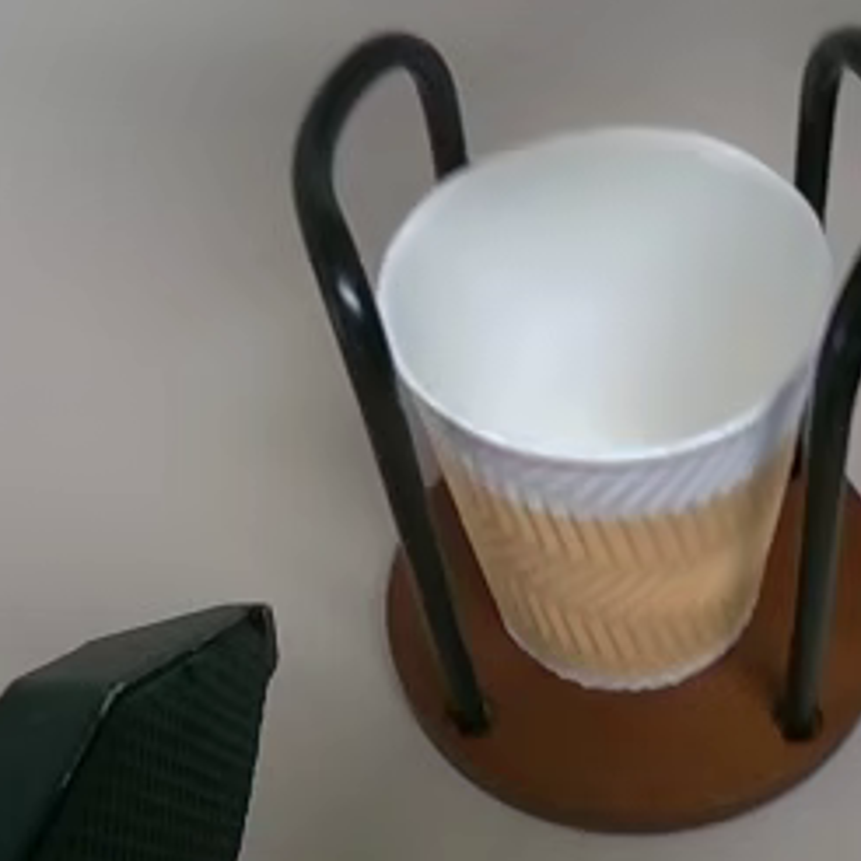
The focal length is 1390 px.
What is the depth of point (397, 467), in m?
0.205
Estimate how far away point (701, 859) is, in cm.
26.0
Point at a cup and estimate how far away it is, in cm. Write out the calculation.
Pixel: (603, 295)
Edges: (543, 142), (746, 626)
Size in pixels = √((746 - 543)² + (626 - 142)²) = 525 px
Physical size ≈ 9.6 cm
Distance from the camera = focal length × physical size / size in pixels = 1390 × 9.6 / 525 = 25.4 cm
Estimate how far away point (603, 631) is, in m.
0.245
